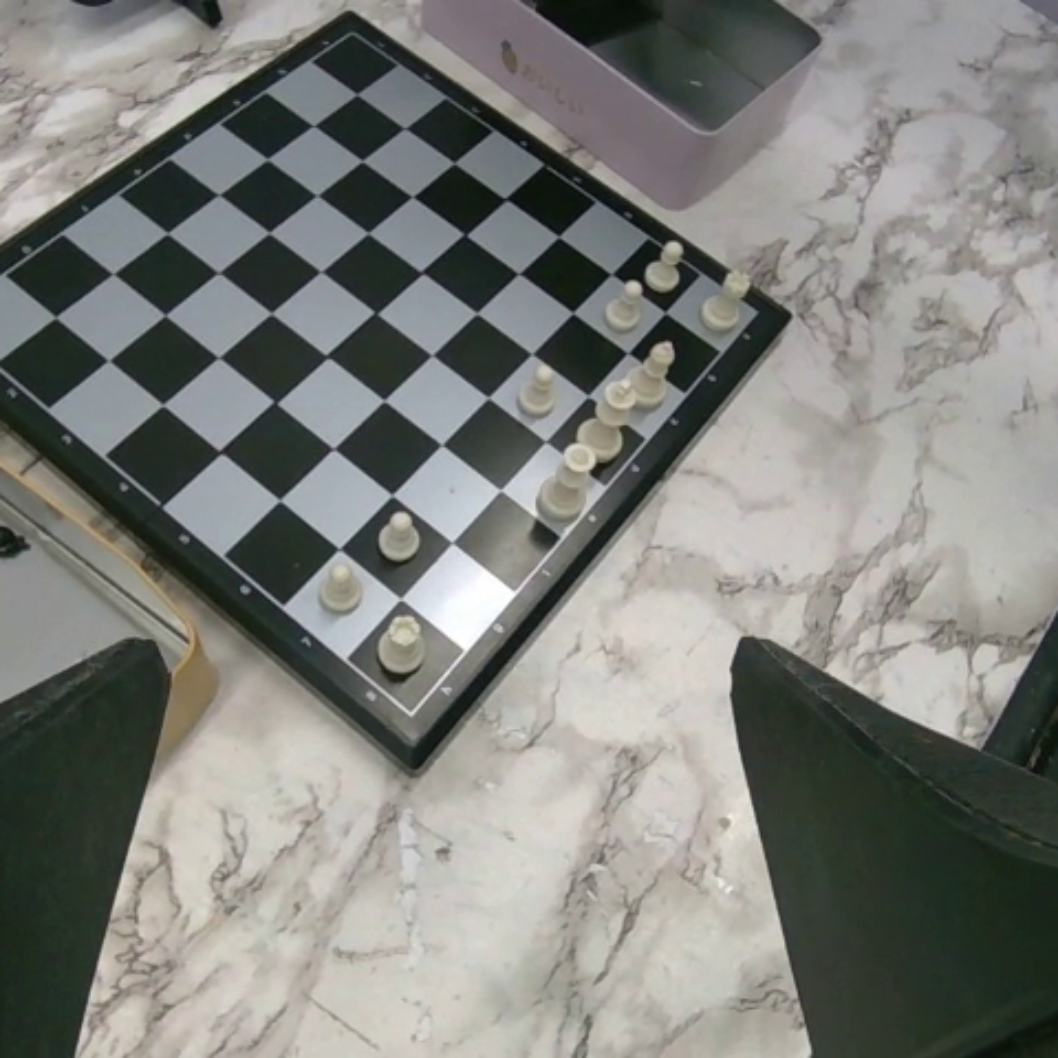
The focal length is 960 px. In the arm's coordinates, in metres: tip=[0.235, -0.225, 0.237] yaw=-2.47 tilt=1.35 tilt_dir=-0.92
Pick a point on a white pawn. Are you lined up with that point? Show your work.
White pawn: at (622, 309)
Where the gripper would land if it went straight down: (396, 871)
Offset right in the image ≈ 0.092 m
Offset up in the image ≈ 0.241 m
Image right, in the arm's axes = (cos(yaw), sin(yaw)) = (cos(-2.47), sin(-2.47)) = (-0.783, -0.622)
Image up, in the arm's axes = (-sin(yaw), cos(yaw)) = (0.622, -0.783)
Move = offset right × image right + offset up × image up = 0.092 × (-0.783, -0.622) + 0.241 × (0.622, -0.783) = (0.078, -0.246) m
Goal = tip + move = (0.235, -0.225) + (0.078, -0.246) = (0.313, -0.471) m
Length of the move = √(0.078² + (-0.246)²) = 0.258 m
Lined up (within 0.02 m)? 0.258 ≥ 0.02, so no
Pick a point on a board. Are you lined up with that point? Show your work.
Board: at (252, 336)
Where the gripper would land if it went straight down: (396, 871)
Offset right in the image ≈ -0.071 m
Offset up in the image ≈ 0.214 m
Image right, in the arm's axes = (cos(yaw), sin(yaw)) = (cos(-2.47), sin(-2.47)) = (-0.783, -0.622)
Image up, in the arm's axes = (-sin(yaw), cos(yaw)) = (0.622, -0.783)
Move = offset right × image right + offset up × image up = -0.071 × (-0.783, -0.622) + 0.214 × (0.622, -0.783) = (0.189, -0.123) m
Goal = tip + move = (0.235, -0.225) + (0.189, -0.123) = (0.424, -0.348) m
Length of the move = √(0.189² + (-0.123)²) = 0.225 m
Lined up (within 0.02 m)? 0.225 ≥ 0.02, so no
